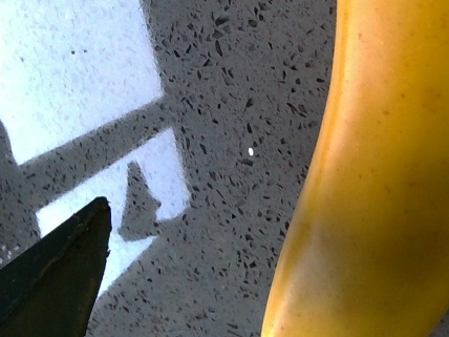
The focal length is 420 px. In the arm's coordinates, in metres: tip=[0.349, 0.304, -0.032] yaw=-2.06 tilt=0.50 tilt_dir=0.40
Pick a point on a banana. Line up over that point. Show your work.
Banana: at (427, 103)
Going straight down, the gripper lands at: (304, 185)
Error right in the picture ≈ 0.028 m
Error up in the picture ≈ 0.032 m
Picture right, in the arm's axes = (cos(yaw), sin(yaw)) = (cos(-2.06), sin(-2.06)) = (-0.470, -0.883)
Picture up, in the arm's axes = (-sin(yaw), cos(yaw)) = (0.883, -0.470)
Move = error right · picture right + error up · picture up = 0.028 · (-0.470, -0.883) + 0.032 · (0.883, -0.470) = (0.015, -0.040) m
Goal = tip + move = (0.349, 0.304) + (0.015, -0.040) = (0.364, 0.264) m
Distance to move = √(0.015² + (-0.040)²) = 0.043 m
Lined up before the move (within 0.02 m)? 0.043 ≥ 0.02, so no
